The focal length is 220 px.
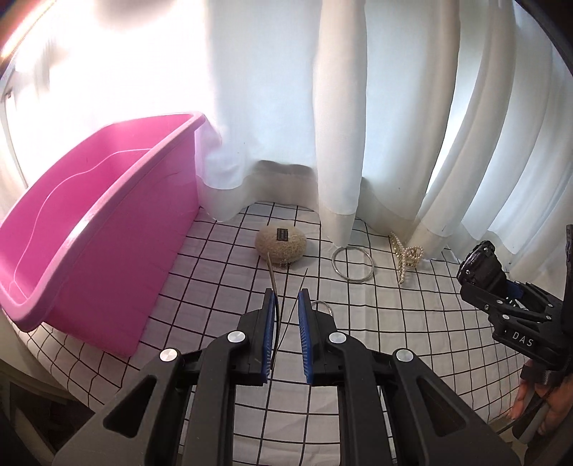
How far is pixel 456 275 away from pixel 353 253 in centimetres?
24.6

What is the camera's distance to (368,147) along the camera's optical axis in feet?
1.10

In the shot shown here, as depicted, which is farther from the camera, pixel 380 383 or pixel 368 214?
pixel 368 214

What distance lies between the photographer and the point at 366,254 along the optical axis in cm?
36.7

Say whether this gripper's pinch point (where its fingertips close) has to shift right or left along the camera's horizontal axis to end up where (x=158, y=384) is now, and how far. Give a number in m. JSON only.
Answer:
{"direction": "left", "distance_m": 0.040}

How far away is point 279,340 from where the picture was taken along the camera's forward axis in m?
0.26

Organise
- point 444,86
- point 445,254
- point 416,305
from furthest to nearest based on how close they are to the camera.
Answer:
1. point 445,254
2. point 416,305
3. point 444,86

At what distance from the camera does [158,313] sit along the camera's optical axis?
258 millimetres

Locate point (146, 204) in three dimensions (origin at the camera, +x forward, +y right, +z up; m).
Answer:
(0.204, -0.154, 0.038)

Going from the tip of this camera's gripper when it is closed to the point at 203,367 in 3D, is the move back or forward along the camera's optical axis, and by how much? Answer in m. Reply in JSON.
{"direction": "back", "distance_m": 0.071}

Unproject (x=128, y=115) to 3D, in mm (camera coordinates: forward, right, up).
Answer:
(300, -317, 249)

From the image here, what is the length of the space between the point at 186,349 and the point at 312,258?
23.4 cm

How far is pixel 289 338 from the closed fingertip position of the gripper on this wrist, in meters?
0.16

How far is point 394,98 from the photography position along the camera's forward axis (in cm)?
25.5

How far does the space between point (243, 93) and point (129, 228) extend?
0.24 meters

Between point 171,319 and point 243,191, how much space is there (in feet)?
0.82

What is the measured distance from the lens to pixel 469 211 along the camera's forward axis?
33.5cm

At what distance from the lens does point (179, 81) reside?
259 millimetres

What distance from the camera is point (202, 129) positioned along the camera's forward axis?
28.3 centimetres

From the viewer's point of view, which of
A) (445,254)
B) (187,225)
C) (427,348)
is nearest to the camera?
(427,348)

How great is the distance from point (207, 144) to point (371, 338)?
1.219 ft

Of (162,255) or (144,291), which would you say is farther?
(162,255)

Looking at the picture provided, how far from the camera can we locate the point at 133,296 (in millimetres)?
203

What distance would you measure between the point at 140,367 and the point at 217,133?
1.116ft

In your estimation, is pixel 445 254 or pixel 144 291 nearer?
pixel 144 291

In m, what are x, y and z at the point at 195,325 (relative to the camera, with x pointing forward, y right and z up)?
(0.258, -0.121, -0.113)

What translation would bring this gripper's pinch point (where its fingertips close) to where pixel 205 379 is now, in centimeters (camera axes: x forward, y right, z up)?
(-7.6, -2.5, -0.8)
